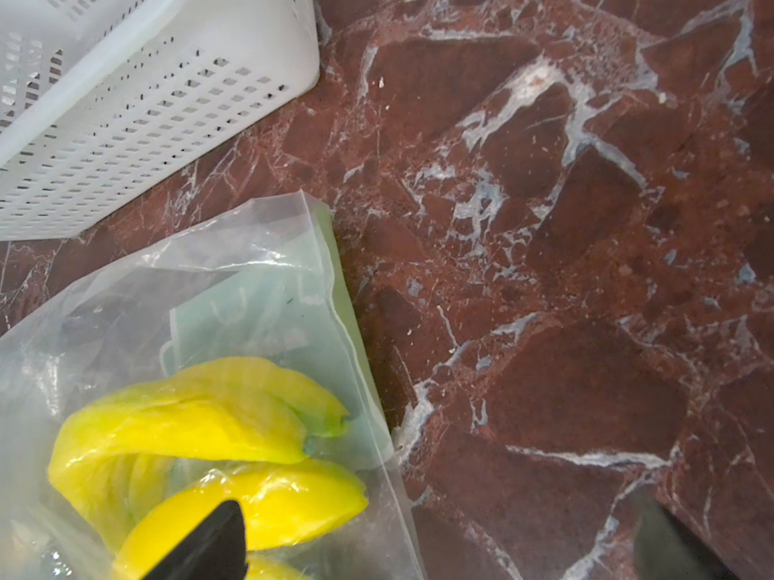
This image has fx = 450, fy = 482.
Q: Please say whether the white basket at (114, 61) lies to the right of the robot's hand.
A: nope
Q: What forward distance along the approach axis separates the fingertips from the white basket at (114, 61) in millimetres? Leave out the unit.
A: 127
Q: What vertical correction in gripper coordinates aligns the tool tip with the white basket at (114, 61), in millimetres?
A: up: 75
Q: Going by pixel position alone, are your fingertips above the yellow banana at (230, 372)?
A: nope
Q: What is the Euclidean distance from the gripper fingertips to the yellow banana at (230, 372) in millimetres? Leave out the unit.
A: 146
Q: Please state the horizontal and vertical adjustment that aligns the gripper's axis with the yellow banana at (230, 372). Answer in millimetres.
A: left: 95, then down: 46
